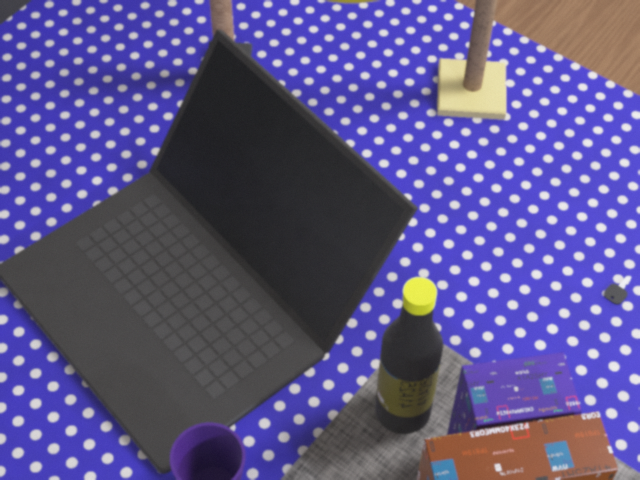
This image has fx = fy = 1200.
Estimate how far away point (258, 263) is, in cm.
134.3
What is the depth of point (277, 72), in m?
1.550
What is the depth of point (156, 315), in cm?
132.1
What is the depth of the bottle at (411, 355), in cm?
114.0
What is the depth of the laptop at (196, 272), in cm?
127.5
